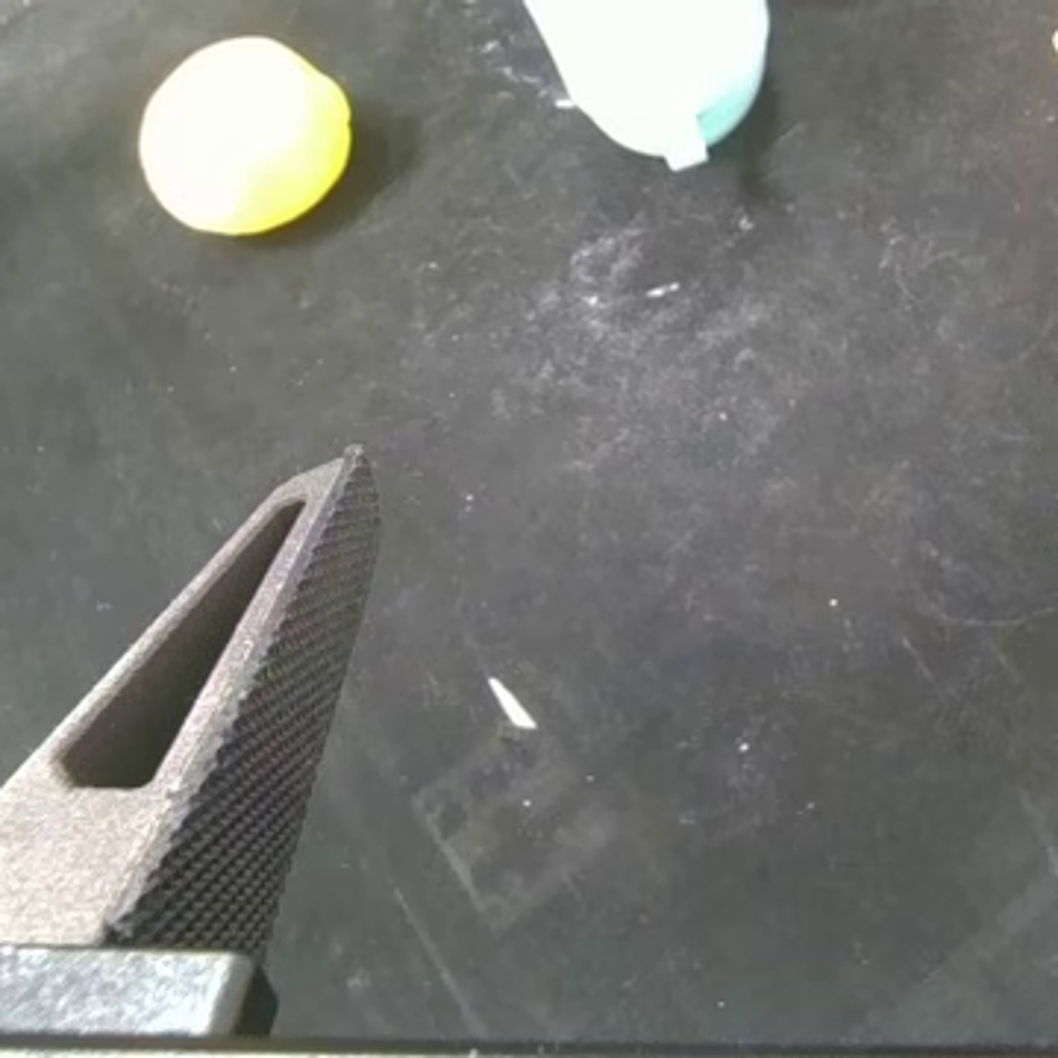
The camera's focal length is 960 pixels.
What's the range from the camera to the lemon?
36.1 cm

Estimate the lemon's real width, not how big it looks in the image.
7.9 cm

